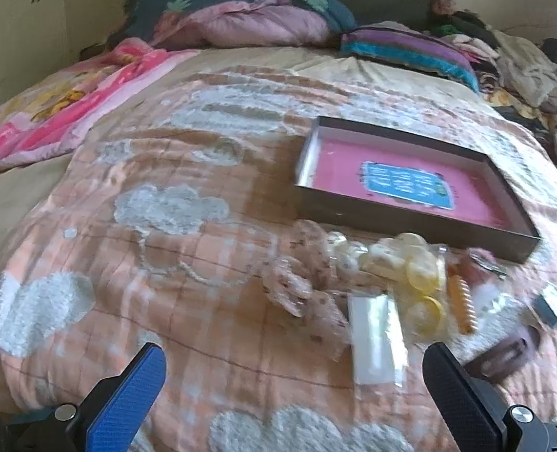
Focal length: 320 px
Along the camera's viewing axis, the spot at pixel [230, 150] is 429 mm out.
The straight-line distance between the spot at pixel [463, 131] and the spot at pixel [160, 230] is 667 mm.
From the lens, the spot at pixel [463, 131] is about 619 mm away.
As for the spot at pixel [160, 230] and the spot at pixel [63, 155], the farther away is the spot at pixel [63, 155].
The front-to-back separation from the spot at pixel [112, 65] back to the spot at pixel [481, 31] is 357 mm.
